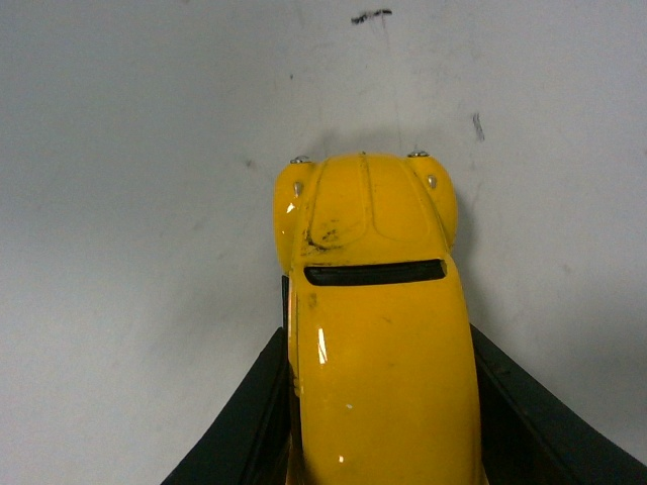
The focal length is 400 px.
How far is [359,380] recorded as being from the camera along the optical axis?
7.5 cm

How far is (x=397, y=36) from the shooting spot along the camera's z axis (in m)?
0.140

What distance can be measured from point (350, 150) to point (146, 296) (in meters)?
0.076

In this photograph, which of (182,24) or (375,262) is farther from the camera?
(182,24)

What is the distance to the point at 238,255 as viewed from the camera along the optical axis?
0.388 feet

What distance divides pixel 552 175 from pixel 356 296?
88 mm

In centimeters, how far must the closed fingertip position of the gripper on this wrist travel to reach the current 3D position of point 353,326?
2.2

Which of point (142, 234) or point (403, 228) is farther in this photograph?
point (142, 234)

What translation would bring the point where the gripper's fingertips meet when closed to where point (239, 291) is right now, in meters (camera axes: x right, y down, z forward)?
(-0.032, -0.010, 0.015)

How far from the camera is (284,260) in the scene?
0.101 m

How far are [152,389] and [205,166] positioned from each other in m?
0.068

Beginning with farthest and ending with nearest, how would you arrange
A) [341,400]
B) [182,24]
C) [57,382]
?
[182,24] → [57,382] → [341,400]

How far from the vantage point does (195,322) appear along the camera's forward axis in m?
0.113

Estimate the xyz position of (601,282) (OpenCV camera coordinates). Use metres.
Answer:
(0.084, 0.011, 0.121)

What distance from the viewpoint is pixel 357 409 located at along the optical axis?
73 millimetres

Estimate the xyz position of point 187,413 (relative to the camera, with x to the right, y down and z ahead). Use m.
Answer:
(-0.037, 0.045, 0.108)

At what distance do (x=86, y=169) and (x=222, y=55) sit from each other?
59mm

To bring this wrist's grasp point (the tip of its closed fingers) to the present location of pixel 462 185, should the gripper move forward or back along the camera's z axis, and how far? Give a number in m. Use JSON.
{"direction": "forward", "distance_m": 0.027}

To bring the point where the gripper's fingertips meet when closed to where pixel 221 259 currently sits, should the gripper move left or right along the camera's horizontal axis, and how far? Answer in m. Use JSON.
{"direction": "left", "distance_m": 0.038}

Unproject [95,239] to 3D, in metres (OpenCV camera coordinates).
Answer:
(-0.069, -0.002, 0.121)

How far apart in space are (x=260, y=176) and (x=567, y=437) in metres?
0.100

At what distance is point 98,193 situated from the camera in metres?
0.125

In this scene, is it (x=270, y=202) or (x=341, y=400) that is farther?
(x=270, y=202)

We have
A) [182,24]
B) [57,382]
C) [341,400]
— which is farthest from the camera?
[182,24]

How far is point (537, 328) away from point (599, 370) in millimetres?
21

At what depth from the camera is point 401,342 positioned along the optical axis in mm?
79

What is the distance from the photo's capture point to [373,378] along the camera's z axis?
0.075m
